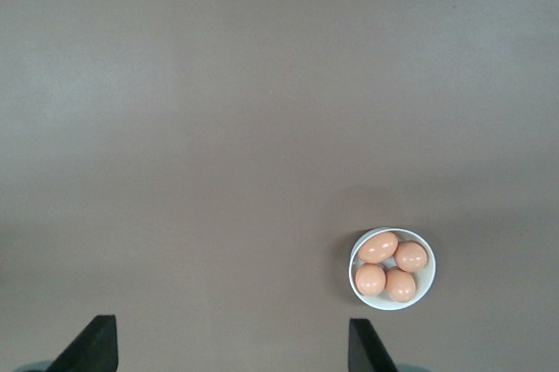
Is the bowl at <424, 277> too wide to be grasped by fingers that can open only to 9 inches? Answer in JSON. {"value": false}
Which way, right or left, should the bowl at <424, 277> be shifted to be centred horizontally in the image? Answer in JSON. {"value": "left"}
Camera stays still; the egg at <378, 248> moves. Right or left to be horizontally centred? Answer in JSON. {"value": "left"}
